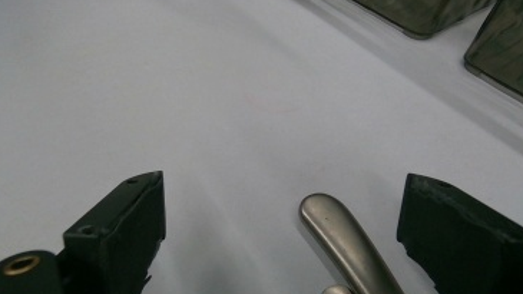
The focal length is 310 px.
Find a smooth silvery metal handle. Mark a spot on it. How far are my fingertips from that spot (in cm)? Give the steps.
Where the fingertips would meet: pixel (275, 183), depth: about 11.2 cm
Smooth silvery metal handle: pixel (331, 224), depth: about 11.9 cm
Ahead = object depth - fingertip depth = 11.9 - 11.2 = 0.7 cm
Right of the fingertips: about 2.2 cm
Down from the fingertips: about 1.6 cm
Total distance = sqrt(ahead^2 + right^2 + down^2) = sqrt(0.7^2 + 2.2^2 + 1.6^2) = 2.8 cm
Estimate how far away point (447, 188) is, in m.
0.082
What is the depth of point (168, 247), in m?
0.121
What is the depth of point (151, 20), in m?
0.215
